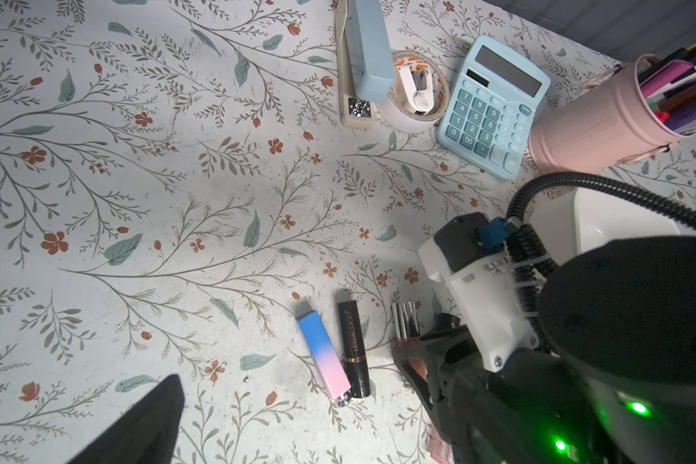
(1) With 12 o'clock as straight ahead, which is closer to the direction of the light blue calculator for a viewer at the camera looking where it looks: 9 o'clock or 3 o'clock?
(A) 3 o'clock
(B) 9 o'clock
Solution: A
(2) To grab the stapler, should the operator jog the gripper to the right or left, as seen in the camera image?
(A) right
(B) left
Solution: A
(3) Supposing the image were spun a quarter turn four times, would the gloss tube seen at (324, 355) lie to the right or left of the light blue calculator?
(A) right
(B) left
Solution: B
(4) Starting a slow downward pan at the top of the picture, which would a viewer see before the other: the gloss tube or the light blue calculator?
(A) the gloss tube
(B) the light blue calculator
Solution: B
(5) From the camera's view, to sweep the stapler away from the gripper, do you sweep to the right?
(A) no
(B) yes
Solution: B
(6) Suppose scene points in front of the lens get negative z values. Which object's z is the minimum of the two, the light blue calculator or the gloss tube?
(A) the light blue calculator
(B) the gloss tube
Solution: A
